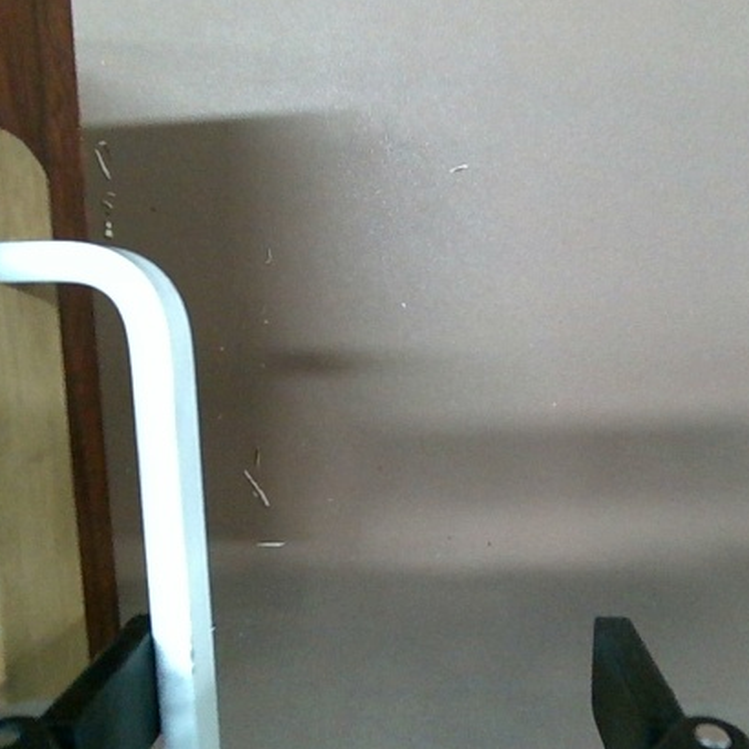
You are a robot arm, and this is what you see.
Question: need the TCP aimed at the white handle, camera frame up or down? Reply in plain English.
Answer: Going by the hand-eye camera, the hand must shift toward the white handle up.

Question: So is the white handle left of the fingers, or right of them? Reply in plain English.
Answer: Measured against the claw, the white handle lies left.

